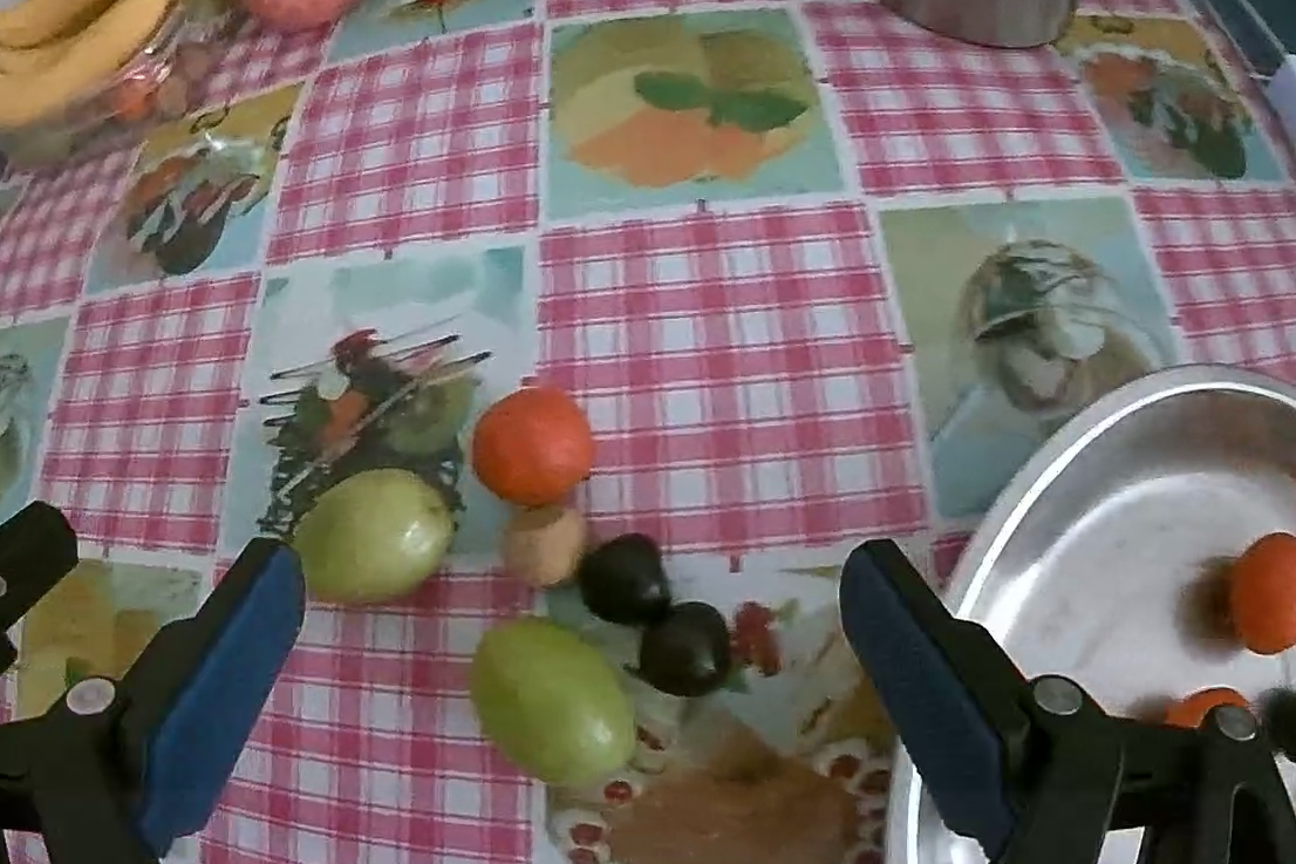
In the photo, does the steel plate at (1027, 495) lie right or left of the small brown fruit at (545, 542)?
right
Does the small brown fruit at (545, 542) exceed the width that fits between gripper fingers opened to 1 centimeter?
yes
